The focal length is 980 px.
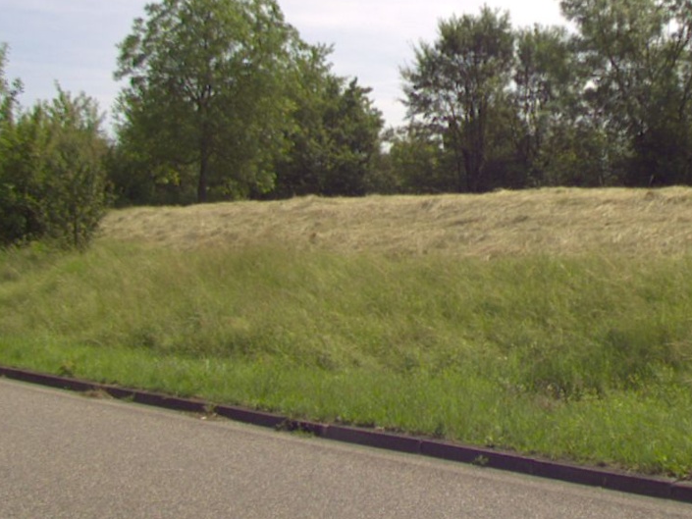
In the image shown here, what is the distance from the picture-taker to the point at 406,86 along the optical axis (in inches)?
1896

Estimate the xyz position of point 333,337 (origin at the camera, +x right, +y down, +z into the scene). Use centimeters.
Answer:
(-13, 90, 1182)

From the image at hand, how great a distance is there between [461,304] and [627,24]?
26.9 meters

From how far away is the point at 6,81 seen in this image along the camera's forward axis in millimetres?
33120

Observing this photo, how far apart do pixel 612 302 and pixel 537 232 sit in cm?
481

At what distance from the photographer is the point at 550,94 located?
45.4m

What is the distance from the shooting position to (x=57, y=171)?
24606 millimetres

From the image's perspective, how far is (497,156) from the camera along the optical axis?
46502mm

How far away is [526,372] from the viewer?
995cm

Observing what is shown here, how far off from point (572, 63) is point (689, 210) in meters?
29.5

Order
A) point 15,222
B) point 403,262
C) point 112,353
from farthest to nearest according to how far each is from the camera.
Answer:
point 15,222 > point 403,262 > point 112,353

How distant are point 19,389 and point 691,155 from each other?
30652mm

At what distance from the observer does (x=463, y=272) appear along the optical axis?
13002mm

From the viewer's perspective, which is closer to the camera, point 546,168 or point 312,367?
point 312,367

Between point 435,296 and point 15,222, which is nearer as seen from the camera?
point 435,296

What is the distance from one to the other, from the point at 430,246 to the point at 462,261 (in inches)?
104

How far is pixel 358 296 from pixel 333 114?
43459 millimetres

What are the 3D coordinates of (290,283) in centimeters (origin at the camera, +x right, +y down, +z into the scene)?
(-80, 34, 1489)

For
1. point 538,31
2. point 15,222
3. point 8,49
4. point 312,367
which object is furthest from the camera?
point 538,31

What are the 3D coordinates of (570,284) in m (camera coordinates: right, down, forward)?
(2.88, 0.30, 12.26)

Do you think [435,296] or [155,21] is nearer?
[435,296]

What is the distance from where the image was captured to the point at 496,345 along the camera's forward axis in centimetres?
1086

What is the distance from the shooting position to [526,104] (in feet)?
155
